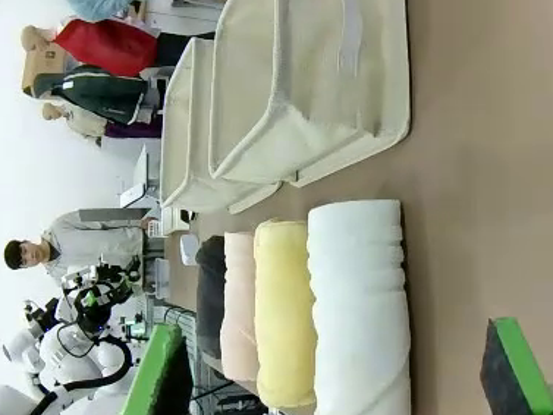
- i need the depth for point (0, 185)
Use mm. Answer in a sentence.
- Looking through the camera, point (0, 185) is about 4566 millimetres away.
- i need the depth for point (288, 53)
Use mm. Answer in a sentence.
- Looking through the camera, point (288, 53) is about 421 millimetres away.
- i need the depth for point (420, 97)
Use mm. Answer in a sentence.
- Looking through the camera, point (420, 97) is about 449 millimetres away.
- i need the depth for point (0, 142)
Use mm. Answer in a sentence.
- Looking through the camera, point (0, 142) is about 4592 millimetres away.
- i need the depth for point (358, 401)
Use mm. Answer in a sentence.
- Looking through the camera, point (358, 401) is about 412 millimetres away.
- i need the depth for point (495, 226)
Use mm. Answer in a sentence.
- Looking through the camera, point (495, 226) is about 356 millimetres away.
